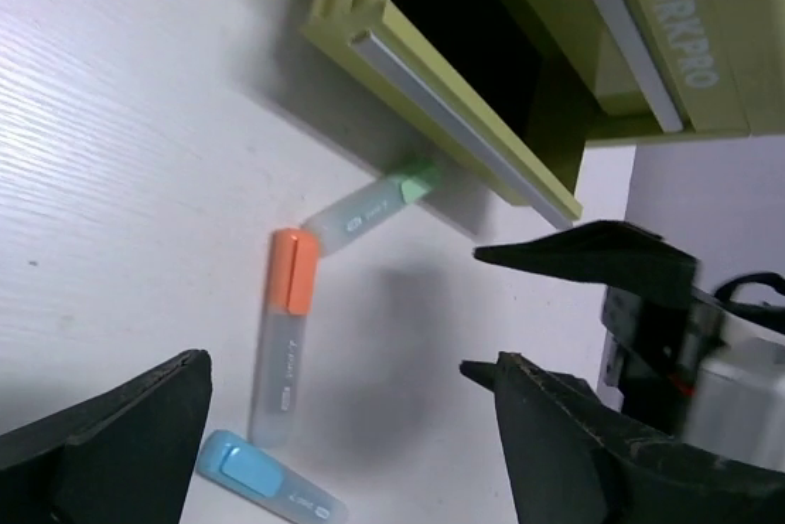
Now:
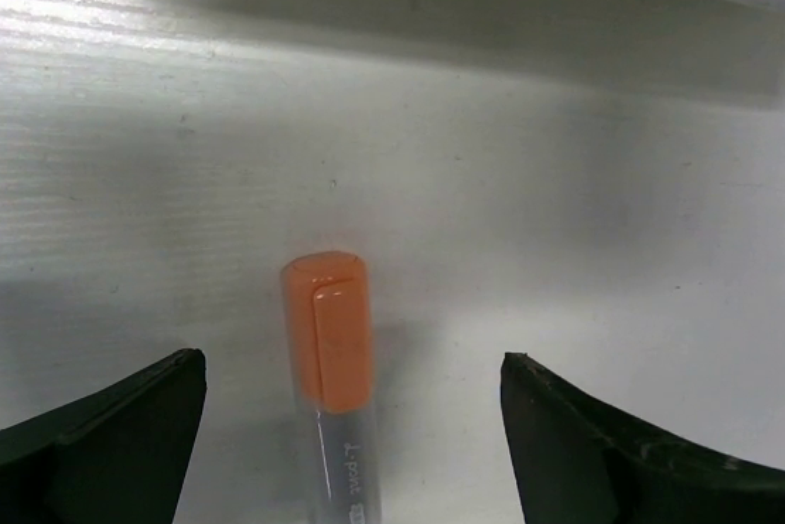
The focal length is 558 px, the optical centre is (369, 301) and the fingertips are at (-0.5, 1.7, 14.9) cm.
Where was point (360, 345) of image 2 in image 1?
[310, 283]
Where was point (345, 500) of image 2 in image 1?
[281, 383]
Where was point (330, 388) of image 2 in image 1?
[294, 295]
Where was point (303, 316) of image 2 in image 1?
[286, 254]
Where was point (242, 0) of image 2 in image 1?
[285, 99]
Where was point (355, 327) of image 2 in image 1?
[310, 271]
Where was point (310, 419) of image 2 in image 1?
[271, 323]
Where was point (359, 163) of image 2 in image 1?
[314, 193]
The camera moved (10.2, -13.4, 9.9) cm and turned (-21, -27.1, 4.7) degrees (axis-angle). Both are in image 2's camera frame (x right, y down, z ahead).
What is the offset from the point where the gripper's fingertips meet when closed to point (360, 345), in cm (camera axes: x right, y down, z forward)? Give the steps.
Match in image 1: (310, 283)
Lens distortion: small
Without the rotation = (310, 283) rotated by (21, 27.1, -4.7) degrees = (583, 47)
Disparity in y = 47 − 345 = -298 px
Pixels from centre = 47 − 301 = -254 px
Depth = (focal length × move down − pixels from centre × move ahead) ÷ disparity = (558 × (-13.4) − (-254) × 9.9) ÷ (-298) = (-7477.2 − (-2514.6)) ÷ (-298) = -4962.6 ÷ (-298) = 16.7 cm
Right of the camera = (x − centre x) × depth ÷ focal length = (360 − 369) × 16.7 ÷ 558 = -0.3 cm
Down from the camera = (y − centre y) × depth ÷ focal length = (345 − 301) × 16.7 ÷ 558 = 1.3 cm
Offset = (right, down, depth) − fingertips = (-0.3, 1.3, 16.7) − (-0.5, 1.7, 14.9) = (0.2, -0.4, 1.8) cm
Between the fingers? maybe
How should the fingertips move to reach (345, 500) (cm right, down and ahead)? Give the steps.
Match in image 1: (281, 383)
Lens distortion: small
Without the rotation = (281, 383) rotated by (21, 27.1, -4.7) degrees = (554, 167)
Disparity in y = 167 − 500 = -333 px
Pixels from centre = 167 − 301 = -134 px
Depth = (focal length × move down − pixels from centre × move ahead) ÷ disparity = (558 × (-13.4) − (-134) × 9.9) ÷ (-333) = (-7477.2 − (-1326.6)) ÷ (-333) = -6150.6 ÷ (-333) = 18.5 cm
Right of the camera = (x − centre x) × depth ÷ focal length = (345 − 369) × 18.5 ÷ 558 = -0.8 cm
Down from the camera = (y − centre y) × depth ÷ focal length = (500 − 301) × 18.5 ÷ 558 = 6.6 cm
Offset = (right, down, depth) − fingertips = (-0.8, 6.6, 18.5) − (-0.5, 1.7, 14.9) = (-0.3, 4.9, 3.6) cm
Between the fingers? no
